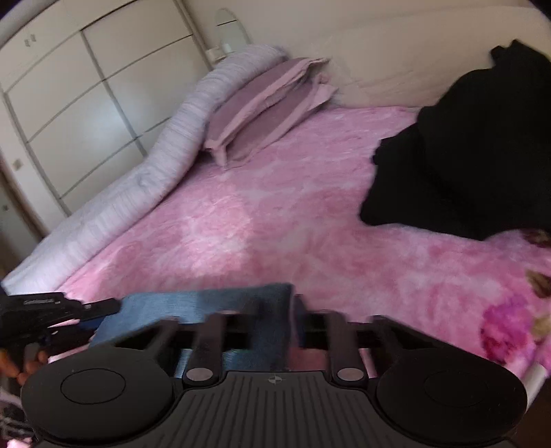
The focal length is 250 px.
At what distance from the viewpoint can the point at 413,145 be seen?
0.32 meters

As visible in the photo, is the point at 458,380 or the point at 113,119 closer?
the point at 458,380

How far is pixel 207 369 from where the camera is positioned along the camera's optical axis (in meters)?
0.06

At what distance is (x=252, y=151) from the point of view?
699mm

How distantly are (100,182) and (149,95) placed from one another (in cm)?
80.0

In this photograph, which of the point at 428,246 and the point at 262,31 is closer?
the point at 428,246

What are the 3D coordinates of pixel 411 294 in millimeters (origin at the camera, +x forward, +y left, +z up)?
(200, -121, -49)

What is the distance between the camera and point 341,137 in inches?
21.67

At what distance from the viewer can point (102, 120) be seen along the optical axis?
1538 mm

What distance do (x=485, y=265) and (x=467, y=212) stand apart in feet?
0.22

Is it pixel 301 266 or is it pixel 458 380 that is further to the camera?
pixel 301 266

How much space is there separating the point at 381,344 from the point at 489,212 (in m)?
0.22

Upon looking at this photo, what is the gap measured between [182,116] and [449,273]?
75.7 cm

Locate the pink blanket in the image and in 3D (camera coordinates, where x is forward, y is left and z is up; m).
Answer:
(275,214), at (0.416, -0.003, 0.039)

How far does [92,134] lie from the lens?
1538 millimetres

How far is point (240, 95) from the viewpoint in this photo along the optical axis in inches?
26.44

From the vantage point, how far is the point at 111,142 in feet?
5.39

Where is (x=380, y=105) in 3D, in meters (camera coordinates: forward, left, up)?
(0.600, -0.294, 0.365)
